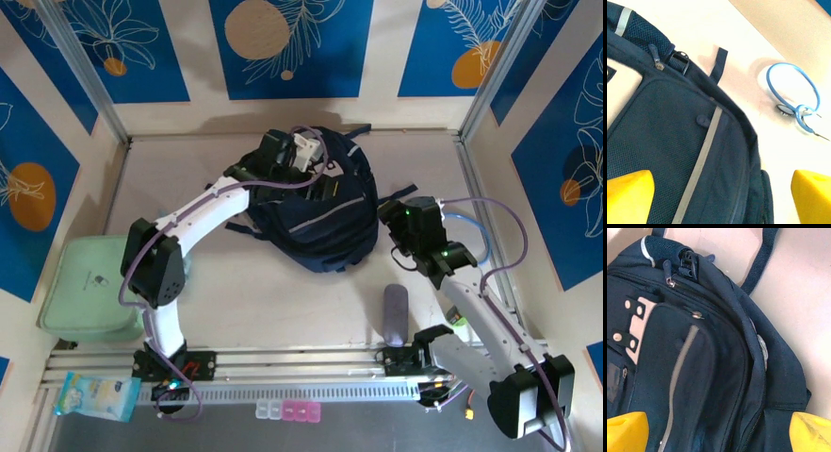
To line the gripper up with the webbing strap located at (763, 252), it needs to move 59 millimetres right.
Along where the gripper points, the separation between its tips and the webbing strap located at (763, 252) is 237 millimetres.
